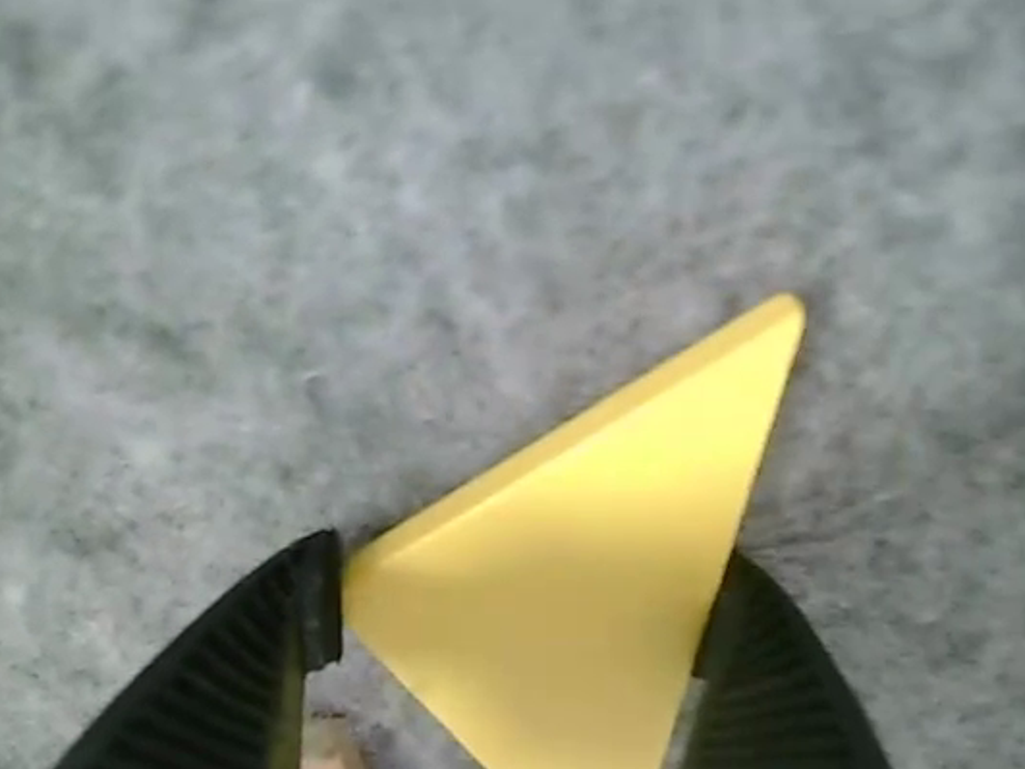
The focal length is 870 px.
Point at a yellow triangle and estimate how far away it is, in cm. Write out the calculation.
Position in the image: (537, 603)
Endpoints: (434, 505), (713, 597)
Size in the image = sqrt((713 - 434)^2 + (597 - 505)^2) = 294 px
Real size: about 3.6 cm
Distance from the camera = focal length * real size / size in the image = 870 * 3.6 / 294 = 10.7 cm
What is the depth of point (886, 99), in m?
0.09
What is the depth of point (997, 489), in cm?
10.7
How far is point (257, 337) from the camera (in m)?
0.10
